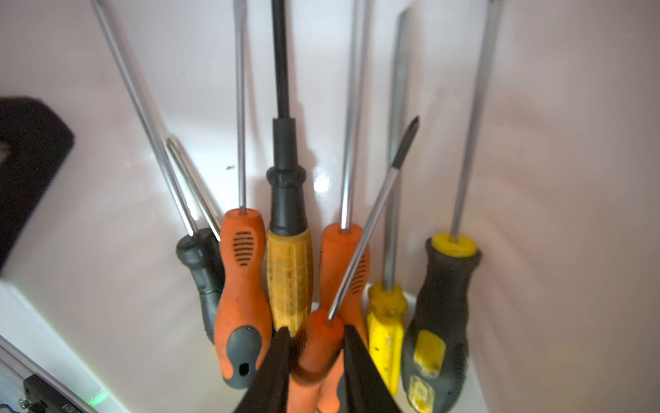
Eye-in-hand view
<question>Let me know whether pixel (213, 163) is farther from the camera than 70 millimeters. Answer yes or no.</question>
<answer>Yes.</answer>
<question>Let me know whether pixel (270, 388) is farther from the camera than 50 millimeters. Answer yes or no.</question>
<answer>Yes.</answer>
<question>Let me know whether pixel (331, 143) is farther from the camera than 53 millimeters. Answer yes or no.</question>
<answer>Yes.</answer>
